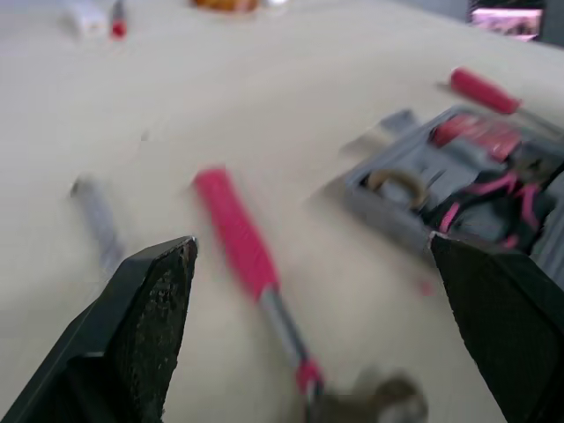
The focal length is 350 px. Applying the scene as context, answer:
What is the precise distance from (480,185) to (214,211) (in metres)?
0.179

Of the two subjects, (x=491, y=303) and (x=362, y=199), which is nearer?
(x=491, y=303)

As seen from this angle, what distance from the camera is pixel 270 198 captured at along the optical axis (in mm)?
233

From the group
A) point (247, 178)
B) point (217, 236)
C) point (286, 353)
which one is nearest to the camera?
point (286, 353)

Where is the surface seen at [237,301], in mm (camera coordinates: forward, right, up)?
(171, -23, -45)

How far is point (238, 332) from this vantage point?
0.519 feet

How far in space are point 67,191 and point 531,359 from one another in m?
0.245

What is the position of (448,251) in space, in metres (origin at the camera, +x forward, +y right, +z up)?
(0.096, 0.045, -0.011)

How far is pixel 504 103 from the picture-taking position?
37.5cm

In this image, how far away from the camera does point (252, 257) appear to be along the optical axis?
183mm

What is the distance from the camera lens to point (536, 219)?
0.696 ft

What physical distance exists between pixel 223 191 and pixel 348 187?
8.3 cm

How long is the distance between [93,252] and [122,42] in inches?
14.53

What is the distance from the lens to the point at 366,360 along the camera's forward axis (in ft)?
0.507

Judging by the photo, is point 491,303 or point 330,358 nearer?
point 491,303

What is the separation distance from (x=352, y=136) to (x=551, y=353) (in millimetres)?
266

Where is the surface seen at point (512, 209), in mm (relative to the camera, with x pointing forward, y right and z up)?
(226, 149, 1)

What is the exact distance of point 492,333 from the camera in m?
0.075

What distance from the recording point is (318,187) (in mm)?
247

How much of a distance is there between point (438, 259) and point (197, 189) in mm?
166

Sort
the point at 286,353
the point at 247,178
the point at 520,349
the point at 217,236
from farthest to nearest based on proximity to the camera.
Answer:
the point at 247,178
the point at 217,236
the point at 286,353
the point at 520,349

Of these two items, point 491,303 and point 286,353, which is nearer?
point 491,303

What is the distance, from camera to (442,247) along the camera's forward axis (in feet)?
0.325
